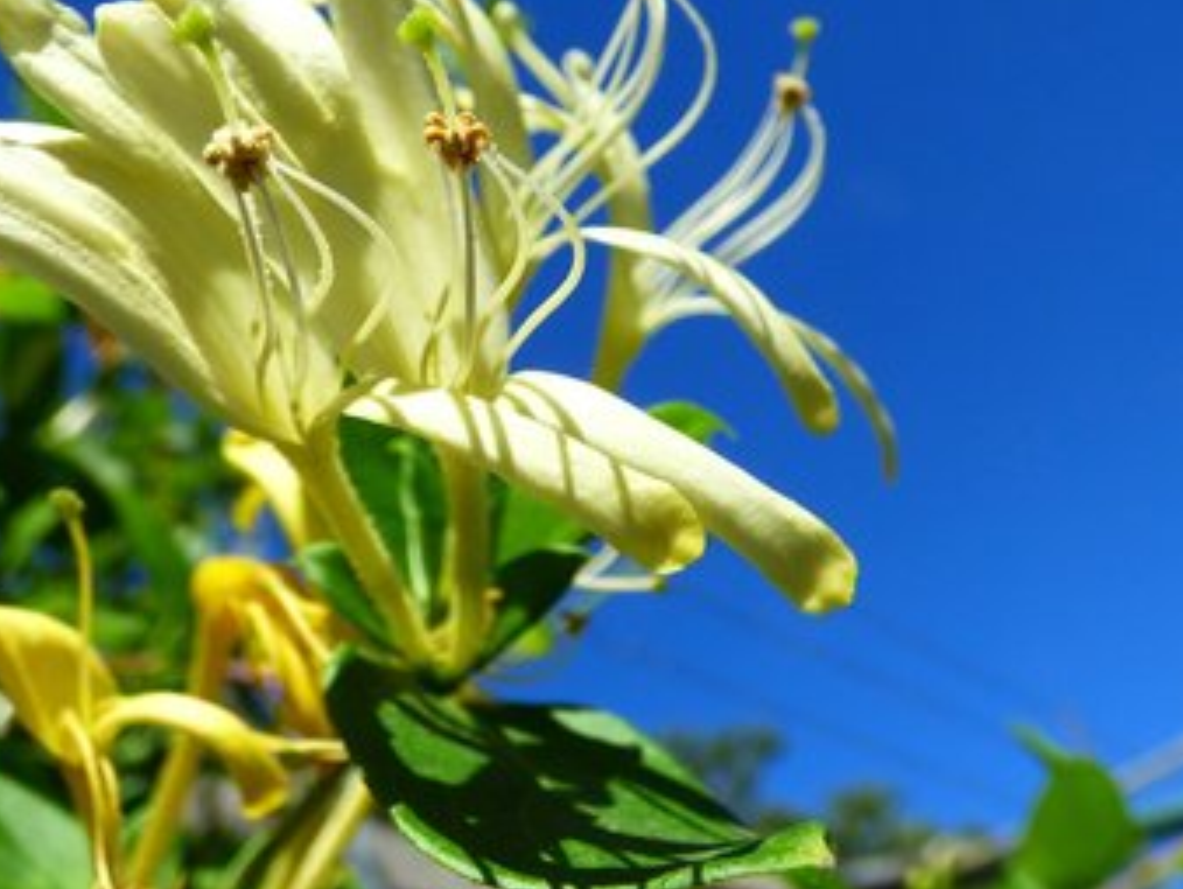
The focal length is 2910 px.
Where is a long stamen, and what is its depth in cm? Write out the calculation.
Position in the image: (456, 162)
Endpoints: (428, 8), (470, 372)
Apparent size = √((470 - 428)² + (372 - 8)²) = 366 px
Real size ≈ 2.3 cm
Distance = focal length × real size / apparent size = 2910 × 2.3 / 366 = 18.3 cm
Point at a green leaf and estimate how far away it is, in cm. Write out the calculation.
Position in the image: (544, 796)
Endpoints: (334, 722), (827, 866)
Apparent size = √((827 - 334)² + (866 - 722)²) = 514 px
Real size ≈ 3.0 cm
Distance = focal length × real size / apparent size = 2910 × 3.0 / 514 = 17.0 cm
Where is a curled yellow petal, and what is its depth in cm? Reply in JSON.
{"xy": [8, 652], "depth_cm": 19.3}
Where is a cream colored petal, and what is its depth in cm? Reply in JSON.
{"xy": [400, 131], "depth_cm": 18.9}
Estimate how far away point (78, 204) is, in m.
0.174
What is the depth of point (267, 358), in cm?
18.1
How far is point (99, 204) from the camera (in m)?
0.176
